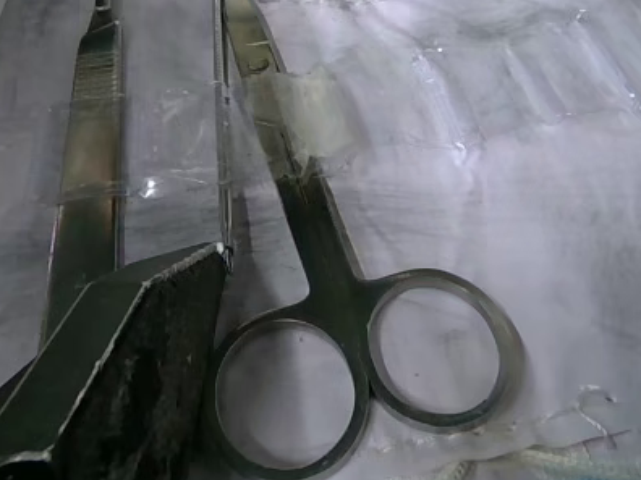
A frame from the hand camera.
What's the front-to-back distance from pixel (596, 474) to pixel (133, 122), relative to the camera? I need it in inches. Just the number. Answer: 1.6
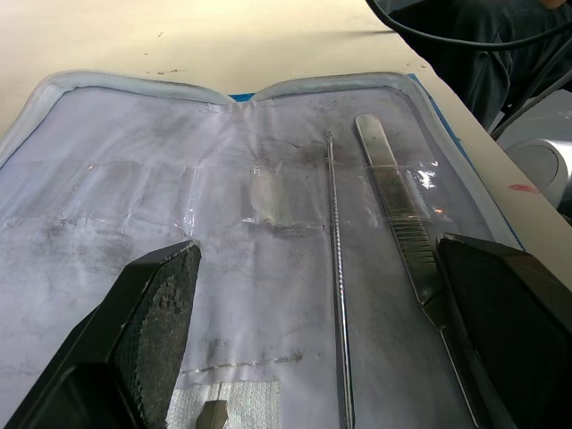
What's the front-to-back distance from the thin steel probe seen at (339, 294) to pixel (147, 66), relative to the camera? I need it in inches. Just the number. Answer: 3.9
